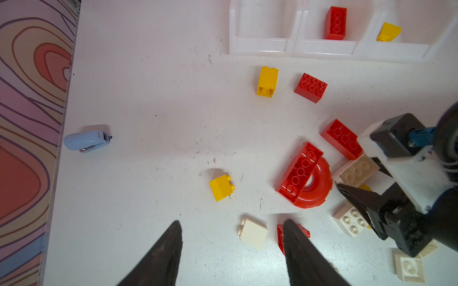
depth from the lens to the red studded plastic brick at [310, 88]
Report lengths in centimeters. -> 30 centimeters
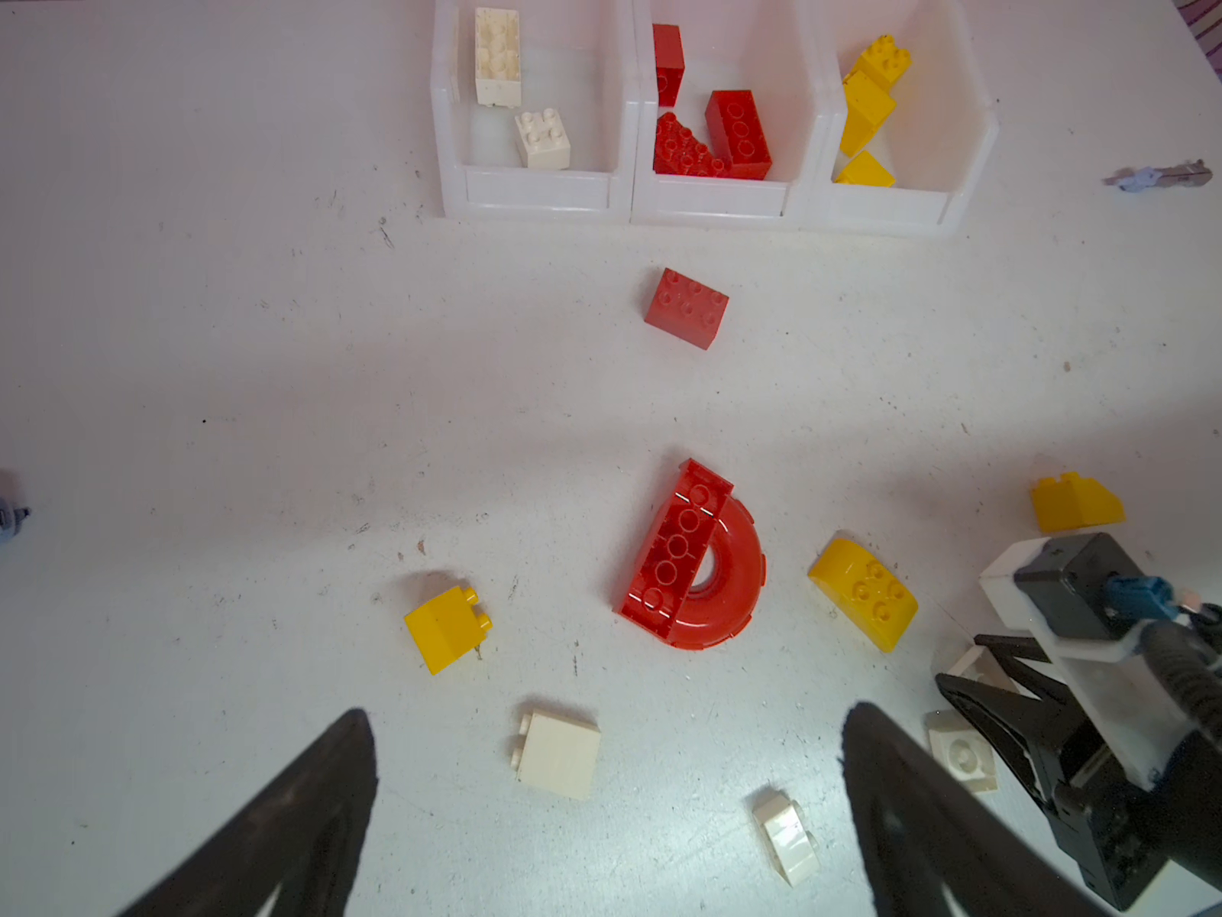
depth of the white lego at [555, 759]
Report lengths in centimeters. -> 27 centimeters
